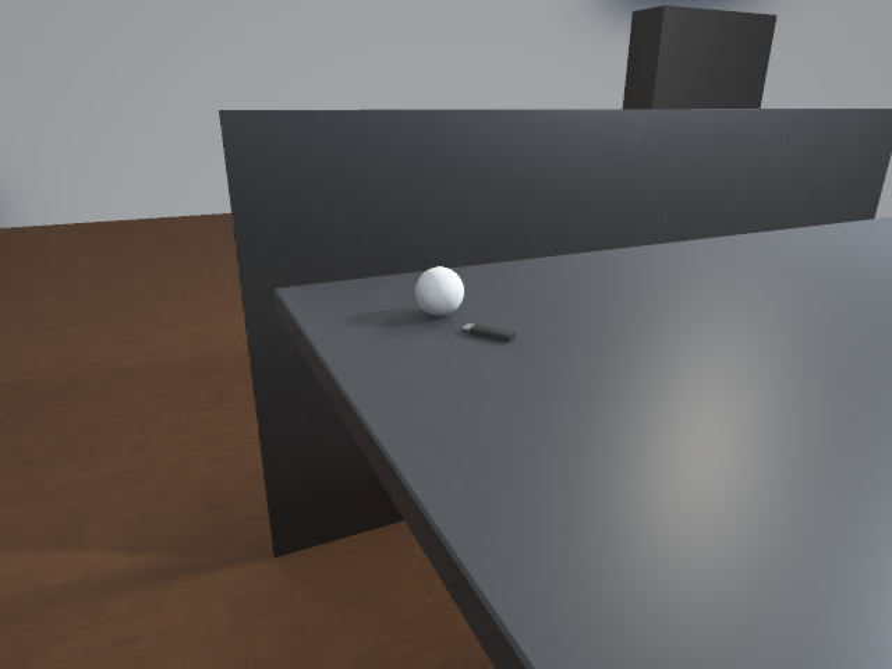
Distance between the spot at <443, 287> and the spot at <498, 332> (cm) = 7.6
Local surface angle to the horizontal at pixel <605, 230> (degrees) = 90
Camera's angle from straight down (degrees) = 69
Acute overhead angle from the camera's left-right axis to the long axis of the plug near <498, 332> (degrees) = 29
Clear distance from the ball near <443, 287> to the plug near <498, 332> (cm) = 3.0
